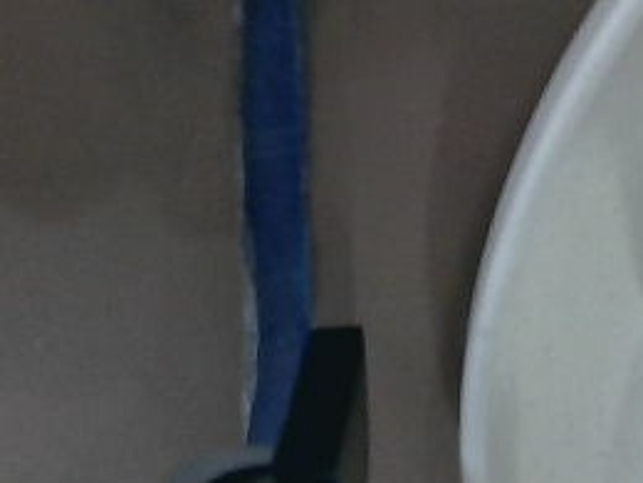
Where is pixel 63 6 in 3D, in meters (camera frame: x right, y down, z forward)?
(-0.030, -0.027, 0.136)

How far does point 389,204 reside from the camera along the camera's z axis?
0.526ft

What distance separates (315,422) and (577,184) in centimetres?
5.2

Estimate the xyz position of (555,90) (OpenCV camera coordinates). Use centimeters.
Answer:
(3.1, -2.0, 15.3)

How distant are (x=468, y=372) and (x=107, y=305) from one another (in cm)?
5.1

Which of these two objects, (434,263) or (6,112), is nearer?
(6,112)

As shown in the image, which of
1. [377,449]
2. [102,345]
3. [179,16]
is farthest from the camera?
[377,449]

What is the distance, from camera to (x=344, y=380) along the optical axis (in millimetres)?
141

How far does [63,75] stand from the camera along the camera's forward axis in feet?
0.460

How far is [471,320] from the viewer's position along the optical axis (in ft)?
0.552

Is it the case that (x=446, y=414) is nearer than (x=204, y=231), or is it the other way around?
(x=204, y=231)

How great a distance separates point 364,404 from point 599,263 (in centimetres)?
4.2

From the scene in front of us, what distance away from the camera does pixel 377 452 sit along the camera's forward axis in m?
0.183

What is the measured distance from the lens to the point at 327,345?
0.149 metres

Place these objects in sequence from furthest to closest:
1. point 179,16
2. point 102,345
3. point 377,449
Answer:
1. point 377,449
2. point 102,345
3. point 179,16

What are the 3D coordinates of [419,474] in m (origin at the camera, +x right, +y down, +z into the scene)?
(0.016, 0.037, 0.188)

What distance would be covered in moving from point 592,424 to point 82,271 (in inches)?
3.20

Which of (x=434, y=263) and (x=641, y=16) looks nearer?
(x=641, y=16)

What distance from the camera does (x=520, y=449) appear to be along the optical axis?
0.584 feet

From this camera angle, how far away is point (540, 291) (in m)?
0.165

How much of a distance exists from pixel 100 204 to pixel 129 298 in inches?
0.59

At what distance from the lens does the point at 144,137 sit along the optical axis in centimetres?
14.7
